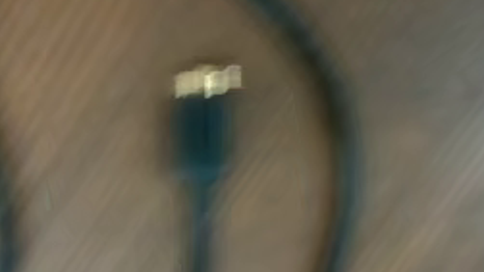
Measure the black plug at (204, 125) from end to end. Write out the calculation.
Actual span ≈ 3.1 cm
Opposite edges: (201, 183), (208, 66)
Apparent span = √((208 − 201)² + (183 − 66)²) = 117 px
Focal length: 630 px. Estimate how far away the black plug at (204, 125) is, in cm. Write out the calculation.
Depth = focal length × actual span ÷ apparent span = 630 × 3.1 ÷ 117 = 16.7 cm
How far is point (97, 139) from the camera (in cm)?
16.1
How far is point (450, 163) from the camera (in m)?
0.17
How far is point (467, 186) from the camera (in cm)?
17.4
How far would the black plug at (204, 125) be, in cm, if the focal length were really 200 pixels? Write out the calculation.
Depth = focal length × actual span ÷ apparent span = 200 × 3.1 ÷ 117 = 5.3 cm
